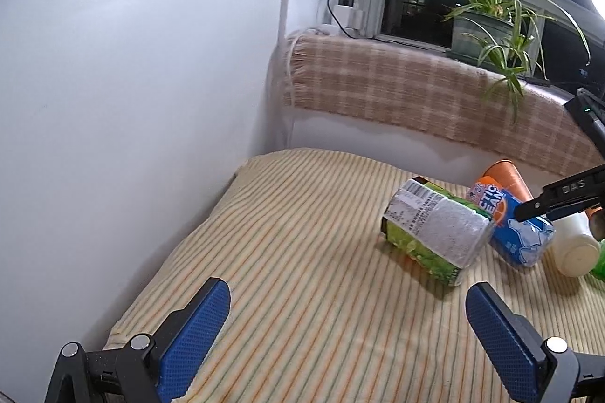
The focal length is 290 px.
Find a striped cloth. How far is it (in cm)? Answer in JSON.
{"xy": [347, 374], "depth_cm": 18.7}
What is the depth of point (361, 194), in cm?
39.6
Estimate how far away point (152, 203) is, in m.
0.282
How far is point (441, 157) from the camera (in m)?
0.490
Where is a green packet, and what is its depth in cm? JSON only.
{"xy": [443, 235], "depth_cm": 24.4}
